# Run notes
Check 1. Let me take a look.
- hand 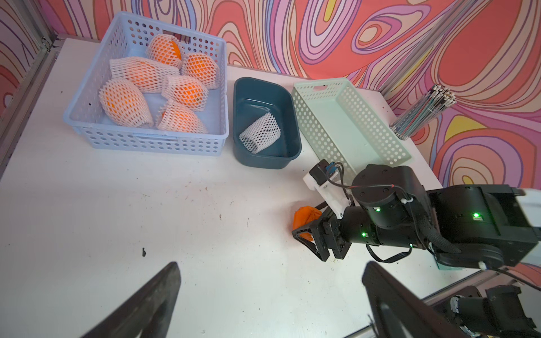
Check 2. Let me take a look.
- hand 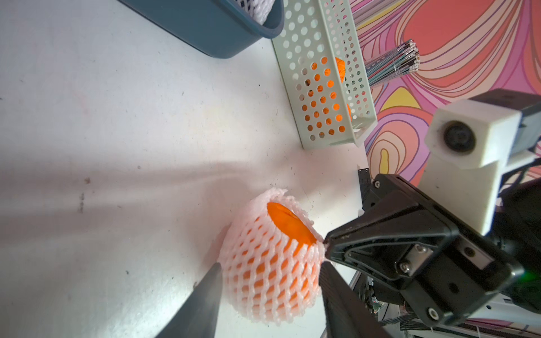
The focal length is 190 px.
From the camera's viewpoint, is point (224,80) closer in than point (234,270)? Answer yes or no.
no
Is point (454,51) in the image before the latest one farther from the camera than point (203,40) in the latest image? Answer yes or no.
yes
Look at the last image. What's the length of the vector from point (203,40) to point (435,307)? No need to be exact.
0.27 meters
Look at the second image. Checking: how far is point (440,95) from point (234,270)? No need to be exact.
0.76 meters
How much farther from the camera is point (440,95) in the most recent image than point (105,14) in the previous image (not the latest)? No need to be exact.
0.10 meters
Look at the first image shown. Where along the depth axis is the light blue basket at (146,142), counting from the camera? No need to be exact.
0.36 meters
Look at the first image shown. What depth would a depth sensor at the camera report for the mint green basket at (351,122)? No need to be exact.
0.68 meters
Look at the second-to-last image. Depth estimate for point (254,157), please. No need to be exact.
0.39 meters
